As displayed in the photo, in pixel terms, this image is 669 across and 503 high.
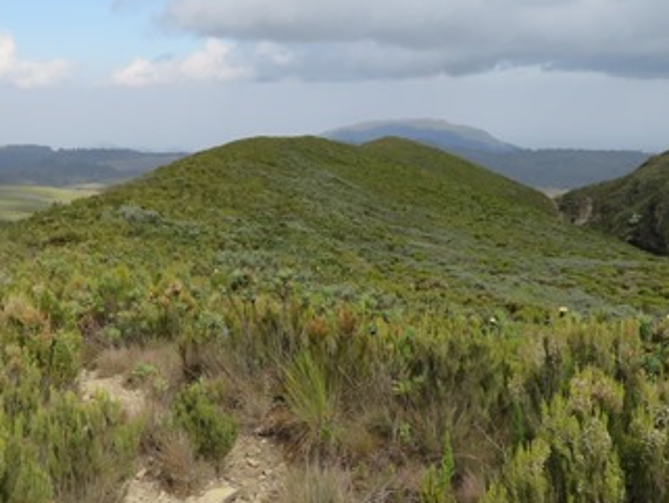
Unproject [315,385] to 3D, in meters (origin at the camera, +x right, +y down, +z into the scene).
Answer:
(-0.18, 1.10, 5.82)

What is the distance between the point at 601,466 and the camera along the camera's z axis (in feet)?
10.6

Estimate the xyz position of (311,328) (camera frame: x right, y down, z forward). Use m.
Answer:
(-0.25, 0.75, 6.84)

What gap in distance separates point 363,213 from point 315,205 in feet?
17.7

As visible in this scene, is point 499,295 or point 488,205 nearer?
point 499,295

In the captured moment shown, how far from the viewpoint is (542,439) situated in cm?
352

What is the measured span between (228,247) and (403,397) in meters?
19.7

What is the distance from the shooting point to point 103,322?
943cm

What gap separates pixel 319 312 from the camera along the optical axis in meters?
8.29

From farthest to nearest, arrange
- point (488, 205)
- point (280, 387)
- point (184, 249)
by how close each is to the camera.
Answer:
point (488, 205)
point (184, 249)
point (280, 387)

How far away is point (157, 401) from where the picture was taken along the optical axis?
6408 mm

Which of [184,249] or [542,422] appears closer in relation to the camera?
[542,422]

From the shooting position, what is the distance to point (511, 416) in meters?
4.99

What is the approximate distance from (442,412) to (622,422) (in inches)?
62.8

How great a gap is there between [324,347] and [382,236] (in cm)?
3423

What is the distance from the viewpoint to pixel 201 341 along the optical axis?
7.72 meters

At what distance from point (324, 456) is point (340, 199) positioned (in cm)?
4361

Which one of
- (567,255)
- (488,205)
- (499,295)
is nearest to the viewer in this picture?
(499,295)

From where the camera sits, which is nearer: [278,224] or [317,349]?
[317,349]

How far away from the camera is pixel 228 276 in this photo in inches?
538

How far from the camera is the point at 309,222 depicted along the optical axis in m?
37.1

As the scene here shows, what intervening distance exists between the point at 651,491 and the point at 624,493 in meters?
0.14

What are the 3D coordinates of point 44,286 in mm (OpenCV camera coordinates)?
(-4457, 559, 10473)
